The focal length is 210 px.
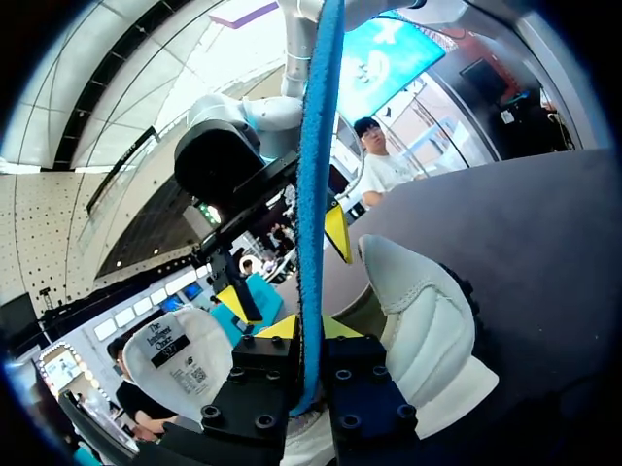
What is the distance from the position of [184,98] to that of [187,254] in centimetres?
502.8

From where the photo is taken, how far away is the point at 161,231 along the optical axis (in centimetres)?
561.7

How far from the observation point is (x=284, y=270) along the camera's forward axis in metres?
2.165

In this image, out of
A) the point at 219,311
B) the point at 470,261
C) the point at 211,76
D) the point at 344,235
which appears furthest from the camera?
the point at 211,76

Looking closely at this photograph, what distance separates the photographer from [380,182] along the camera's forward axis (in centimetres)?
120.3

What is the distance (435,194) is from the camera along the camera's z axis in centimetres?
40.6

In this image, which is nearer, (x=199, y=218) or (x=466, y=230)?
(x=466, y=230)

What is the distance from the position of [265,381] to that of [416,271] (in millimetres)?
81

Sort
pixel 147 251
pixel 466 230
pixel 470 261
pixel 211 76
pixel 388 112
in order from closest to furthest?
pixel 470 261, pixel 466 230, pixel 388 112, pixel 211 76, pixel 147 251

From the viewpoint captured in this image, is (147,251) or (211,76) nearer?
(211,76)

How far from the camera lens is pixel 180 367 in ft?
0.347

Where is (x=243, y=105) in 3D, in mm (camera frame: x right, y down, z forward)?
(-108, -218, 275)

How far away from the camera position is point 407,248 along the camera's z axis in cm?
32.9

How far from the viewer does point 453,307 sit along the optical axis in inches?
3.10

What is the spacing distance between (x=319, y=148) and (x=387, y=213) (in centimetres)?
61.8

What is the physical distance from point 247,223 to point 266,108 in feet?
0.702

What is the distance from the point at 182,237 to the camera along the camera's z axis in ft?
20.113

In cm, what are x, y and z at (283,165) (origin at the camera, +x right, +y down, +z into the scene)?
(-2.3, -6.3, 17.1)

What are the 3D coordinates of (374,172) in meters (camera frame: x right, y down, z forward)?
(0.418, -0.419, 1.225)

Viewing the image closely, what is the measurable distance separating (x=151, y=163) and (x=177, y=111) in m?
1.657

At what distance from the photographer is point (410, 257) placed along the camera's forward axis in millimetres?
95

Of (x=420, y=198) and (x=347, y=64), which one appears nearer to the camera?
(x=420, y=198)

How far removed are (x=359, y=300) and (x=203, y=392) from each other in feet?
0.441
